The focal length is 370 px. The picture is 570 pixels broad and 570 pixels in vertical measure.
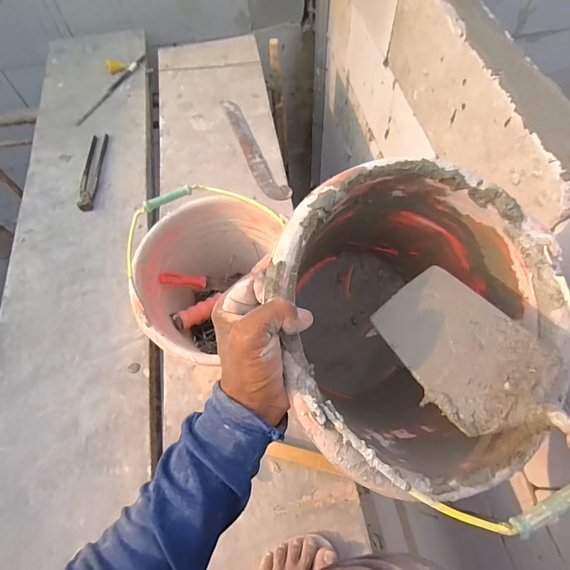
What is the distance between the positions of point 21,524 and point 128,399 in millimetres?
237

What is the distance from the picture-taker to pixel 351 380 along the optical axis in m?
0.495

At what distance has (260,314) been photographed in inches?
10.33

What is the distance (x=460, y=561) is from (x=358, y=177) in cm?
123.1

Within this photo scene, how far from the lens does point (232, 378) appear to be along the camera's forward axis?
0.271 metres

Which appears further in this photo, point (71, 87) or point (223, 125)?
point (71, 87)

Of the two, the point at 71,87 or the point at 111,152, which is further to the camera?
the point at 71,87

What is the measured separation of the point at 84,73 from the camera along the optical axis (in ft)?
3.817

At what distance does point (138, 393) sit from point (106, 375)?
0.076 metres

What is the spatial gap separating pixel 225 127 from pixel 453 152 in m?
0.585

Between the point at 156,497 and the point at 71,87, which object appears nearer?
the point at 156,497

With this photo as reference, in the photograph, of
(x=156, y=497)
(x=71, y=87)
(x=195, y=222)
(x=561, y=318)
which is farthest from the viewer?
(x=71, y=87)

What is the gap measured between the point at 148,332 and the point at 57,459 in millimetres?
321

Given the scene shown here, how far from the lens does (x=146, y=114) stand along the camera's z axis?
3.449 feet

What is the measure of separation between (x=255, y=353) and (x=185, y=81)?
1104mm

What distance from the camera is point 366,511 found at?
2299 mm

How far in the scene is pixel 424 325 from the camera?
0.340 m

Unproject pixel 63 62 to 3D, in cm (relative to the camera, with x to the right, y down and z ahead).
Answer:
(-69.9, -70.2, 117.8)

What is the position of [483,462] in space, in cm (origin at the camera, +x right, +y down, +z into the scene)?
(17.1, 15.4, 32.2)

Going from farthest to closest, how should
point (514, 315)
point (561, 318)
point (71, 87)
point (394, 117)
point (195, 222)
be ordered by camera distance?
point (71, 87)
point (394, 117)
point (195, 222)
point (514, 315)
point (561, 318)

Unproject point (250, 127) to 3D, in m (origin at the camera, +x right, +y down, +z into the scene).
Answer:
(-0.091, -0.413, 0.982)

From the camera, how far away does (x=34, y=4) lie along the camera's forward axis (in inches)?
49.02

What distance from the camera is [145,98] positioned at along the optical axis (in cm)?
109.1
